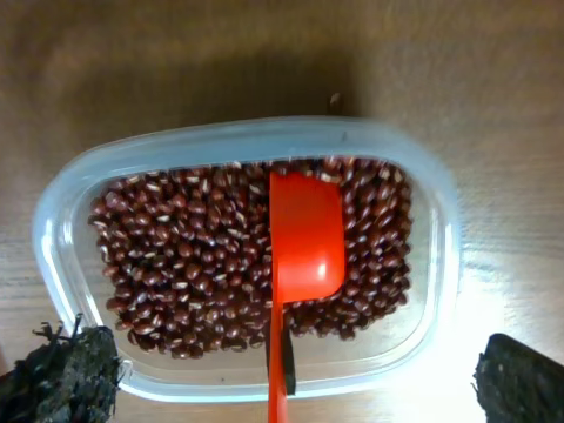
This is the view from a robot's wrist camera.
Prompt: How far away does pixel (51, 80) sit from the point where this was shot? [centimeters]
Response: 19.5 cm

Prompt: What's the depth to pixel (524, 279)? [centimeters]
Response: 22.6 cm

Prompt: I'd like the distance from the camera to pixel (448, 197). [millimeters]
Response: 131 mm

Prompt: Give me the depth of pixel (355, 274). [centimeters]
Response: 17.1 cm

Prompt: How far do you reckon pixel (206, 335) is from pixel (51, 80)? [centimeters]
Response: 14.8 cm

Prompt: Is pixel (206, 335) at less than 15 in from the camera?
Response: yes

